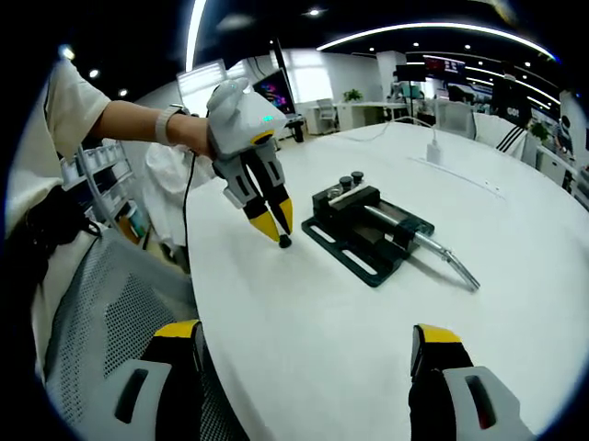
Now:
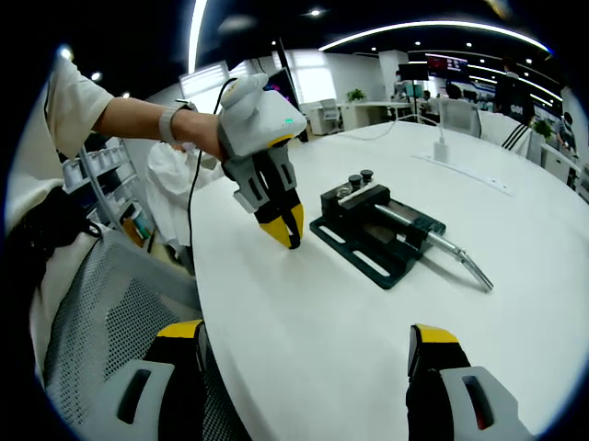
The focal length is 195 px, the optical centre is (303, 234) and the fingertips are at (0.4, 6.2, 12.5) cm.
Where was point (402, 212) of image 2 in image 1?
[391, 213]
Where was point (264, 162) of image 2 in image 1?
[252, 159]
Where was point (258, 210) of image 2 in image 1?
[246, 206]
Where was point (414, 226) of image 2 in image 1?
[401, 226]
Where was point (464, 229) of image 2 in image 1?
[454, 230]
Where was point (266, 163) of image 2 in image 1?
[254, 160]
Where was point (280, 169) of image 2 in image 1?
[267, 166]
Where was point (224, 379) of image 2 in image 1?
[220, 377]
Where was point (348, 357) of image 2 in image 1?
[338, 353]
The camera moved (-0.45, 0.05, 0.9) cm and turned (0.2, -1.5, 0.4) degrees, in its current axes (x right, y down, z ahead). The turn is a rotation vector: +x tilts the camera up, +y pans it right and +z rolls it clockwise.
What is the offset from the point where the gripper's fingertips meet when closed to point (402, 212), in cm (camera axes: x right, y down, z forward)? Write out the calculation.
Same point in image 1: (391, 213)
Lens distortion: small
With the camera's turn undone = (391, 213) rotated by (-0.2, 1.5, -0.4) degrees = (397, 213)
Shift in x = 397 - 402 = -5 px, too small to triangulate
Depth ~ 22.8 cm
Right of the camera ~ 12.8 cm
Down from the camera ~ -2.8 cm
From the fingertips = (right, down, depth) - fingertips = (12.8, -2.8, 22.8) - (0.4, 6.2, 12.5) = (12.4, -9.0, 10.3) cm
Would the fingertips close on that exact spot? no
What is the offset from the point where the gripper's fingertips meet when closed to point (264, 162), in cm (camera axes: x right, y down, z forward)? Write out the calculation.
Same point in image 1: (252, 159)
Lens distortion: small
With the camera's turn undone = (252, 159) rotated by (-0.2, 1.5, -0.4) degrees = (257, 161)
Shift in x = 257 - 264 = -7 px, too small to triangulate
Depth ~ 22.1 cm
Right of the camera ~ -4.7 cm
Down from the camera ~ -8.7 cm
From the fingertips = (right, down, depth) - fingertips = (-4.7, -8.7, 22.1) - (0.4, 6.2, 12.5) = (-5.1, -14.9, 9.6) cm
Would the fingertips close on that exact spot? no
